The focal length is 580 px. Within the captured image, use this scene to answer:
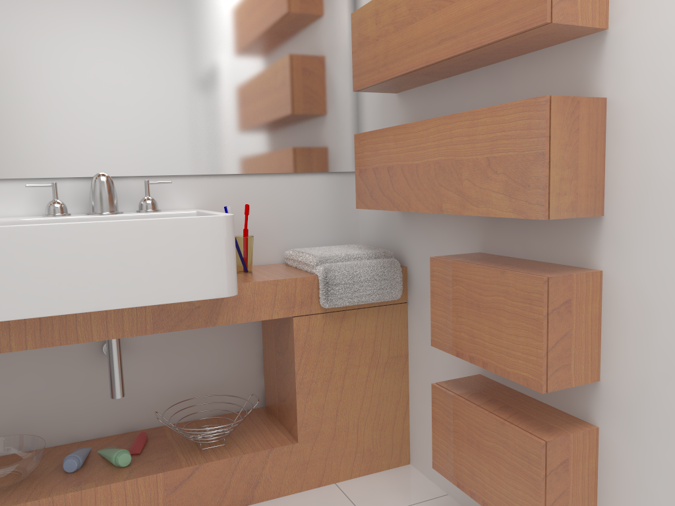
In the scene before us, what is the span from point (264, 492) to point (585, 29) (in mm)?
1570

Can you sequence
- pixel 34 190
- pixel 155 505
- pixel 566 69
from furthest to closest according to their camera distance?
pixel 34 190 > pixel 155 505 > pixel 566 69

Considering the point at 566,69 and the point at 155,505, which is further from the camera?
the point at 155,505

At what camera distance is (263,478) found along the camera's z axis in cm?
185

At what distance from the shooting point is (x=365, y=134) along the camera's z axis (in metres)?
1.85

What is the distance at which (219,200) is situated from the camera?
6.78 feet

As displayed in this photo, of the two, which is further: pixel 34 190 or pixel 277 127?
pixel 277 127

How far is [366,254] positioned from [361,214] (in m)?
0.37

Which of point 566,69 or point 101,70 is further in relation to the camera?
point 101,70

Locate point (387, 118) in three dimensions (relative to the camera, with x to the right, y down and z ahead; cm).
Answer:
(18, -47, 204)

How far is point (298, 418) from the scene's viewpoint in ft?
6.17

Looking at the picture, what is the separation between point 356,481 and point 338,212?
3.19 ft

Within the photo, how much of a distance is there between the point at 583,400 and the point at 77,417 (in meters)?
1.56

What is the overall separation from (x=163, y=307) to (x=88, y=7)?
98 centimetres

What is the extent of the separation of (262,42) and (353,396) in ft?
4.17

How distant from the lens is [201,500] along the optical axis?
177 cm

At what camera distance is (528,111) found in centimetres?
119

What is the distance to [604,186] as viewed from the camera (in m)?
1.23

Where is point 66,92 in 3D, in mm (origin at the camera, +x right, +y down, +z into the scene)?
(-848, -503, 1832)

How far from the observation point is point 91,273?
1410 millimetres

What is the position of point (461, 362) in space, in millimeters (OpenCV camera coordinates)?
(371, 328, 1745)

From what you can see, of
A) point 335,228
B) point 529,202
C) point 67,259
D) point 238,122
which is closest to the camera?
point 529,202

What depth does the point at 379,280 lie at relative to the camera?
6.26 feet
